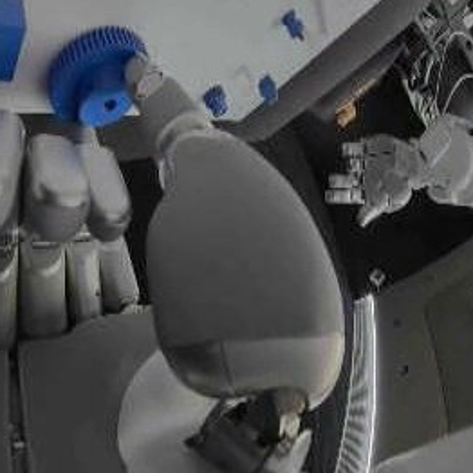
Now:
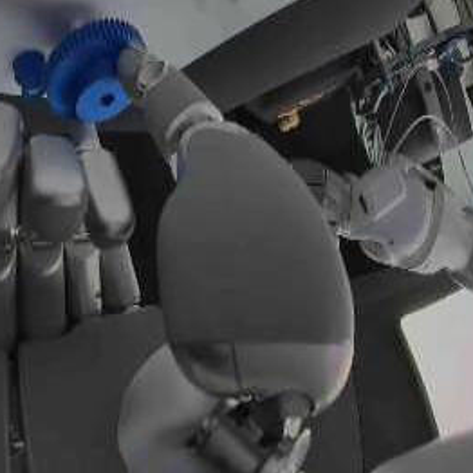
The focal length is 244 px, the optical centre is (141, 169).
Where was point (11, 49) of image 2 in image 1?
[208, 82]
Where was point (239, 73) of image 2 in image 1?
[314, 79]
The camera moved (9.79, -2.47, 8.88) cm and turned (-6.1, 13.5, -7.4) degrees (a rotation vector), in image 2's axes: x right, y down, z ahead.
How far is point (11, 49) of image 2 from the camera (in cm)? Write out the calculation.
Match in image 1: (208, 82)
Lens distortion: too large to triangulate
Depth ≈ 12.7 cm
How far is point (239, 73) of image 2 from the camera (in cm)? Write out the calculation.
Match in image 1: (314, 79)
Lens distortion: too large to triangulate
Depth ≈ 34.5 cm
